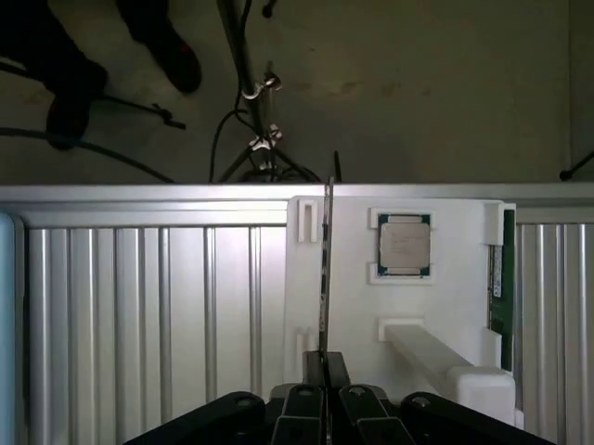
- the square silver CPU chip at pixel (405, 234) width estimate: 4.4 cm
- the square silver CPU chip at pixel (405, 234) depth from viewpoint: 30.5 cm
